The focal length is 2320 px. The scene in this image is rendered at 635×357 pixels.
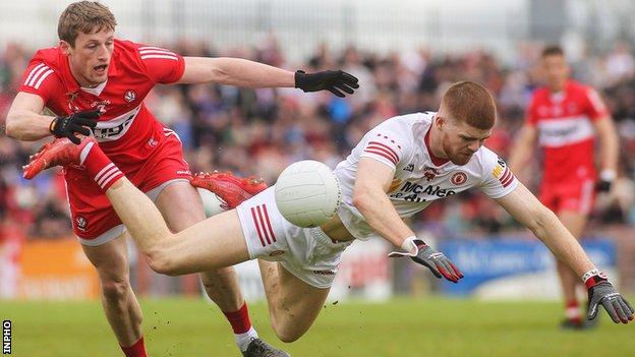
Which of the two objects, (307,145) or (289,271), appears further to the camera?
(307,145)

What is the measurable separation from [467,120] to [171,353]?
6.64 m

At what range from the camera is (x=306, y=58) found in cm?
5078

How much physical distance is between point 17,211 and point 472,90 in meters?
26.2

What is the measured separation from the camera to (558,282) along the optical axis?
4084 cm

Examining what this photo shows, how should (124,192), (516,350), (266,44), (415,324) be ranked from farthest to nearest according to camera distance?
(266,44) > (415,324) > (516,350) > (124,192)

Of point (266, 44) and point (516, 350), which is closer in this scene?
point (516, 350)

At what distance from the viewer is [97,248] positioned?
1736 centimetres

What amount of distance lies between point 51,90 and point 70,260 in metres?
23.9

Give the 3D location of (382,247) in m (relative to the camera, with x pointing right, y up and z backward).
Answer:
(1.14, -1.22, -40.97)

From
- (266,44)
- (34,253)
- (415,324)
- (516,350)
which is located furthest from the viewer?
(266,44)

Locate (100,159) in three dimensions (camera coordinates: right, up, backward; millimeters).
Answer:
(-1417, 126, -15148)

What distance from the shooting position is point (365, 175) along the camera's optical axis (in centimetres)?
1460

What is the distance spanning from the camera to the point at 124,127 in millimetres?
17031

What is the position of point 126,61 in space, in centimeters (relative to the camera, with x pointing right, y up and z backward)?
(-138, 85, -1686)

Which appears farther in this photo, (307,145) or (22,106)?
(307,145)

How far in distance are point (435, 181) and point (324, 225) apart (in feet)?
2.66

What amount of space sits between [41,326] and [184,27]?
2396cm

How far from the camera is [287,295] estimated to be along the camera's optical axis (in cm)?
1747

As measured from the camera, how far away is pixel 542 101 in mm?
27531

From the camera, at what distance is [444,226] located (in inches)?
1716

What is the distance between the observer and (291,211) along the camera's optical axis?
14.8m

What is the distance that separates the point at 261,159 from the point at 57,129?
94.9ft
